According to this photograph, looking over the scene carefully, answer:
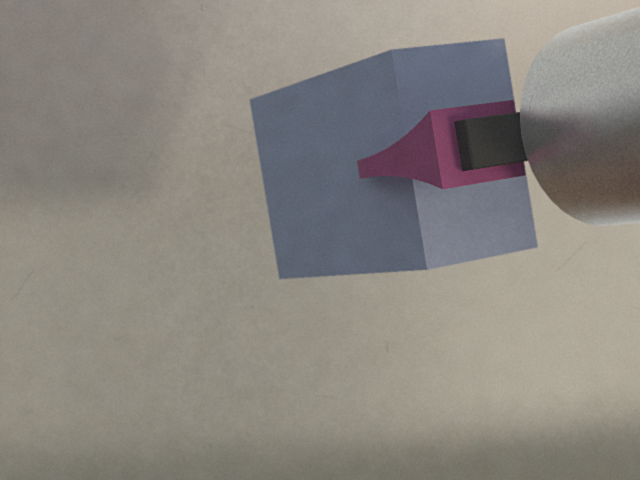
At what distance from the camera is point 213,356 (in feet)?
2.550

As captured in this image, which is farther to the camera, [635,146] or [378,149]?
[378,149]

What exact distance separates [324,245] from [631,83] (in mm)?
187

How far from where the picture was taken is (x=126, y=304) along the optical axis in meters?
0.742

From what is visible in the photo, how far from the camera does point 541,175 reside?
383 millimetres

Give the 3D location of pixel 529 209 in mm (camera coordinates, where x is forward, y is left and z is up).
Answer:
(468, -76, 11)

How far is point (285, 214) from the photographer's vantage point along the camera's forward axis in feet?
1.743

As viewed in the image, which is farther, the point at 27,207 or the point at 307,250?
the point at 27,207

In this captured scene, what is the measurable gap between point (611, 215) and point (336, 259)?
145 mm

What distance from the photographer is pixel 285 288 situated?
74.9cm

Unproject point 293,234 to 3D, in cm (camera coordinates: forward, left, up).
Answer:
(52.8, 1.1, 0.2)

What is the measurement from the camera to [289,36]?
642mm

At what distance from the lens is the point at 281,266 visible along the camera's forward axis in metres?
0.542

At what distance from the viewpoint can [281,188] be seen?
53.1cm

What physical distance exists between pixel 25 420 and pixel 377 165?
42.6 cm

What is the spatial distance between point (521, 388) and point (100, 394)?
0.880ft

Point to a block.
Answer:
(378, 209)

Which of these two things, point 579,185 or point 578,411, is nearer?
point 579,185
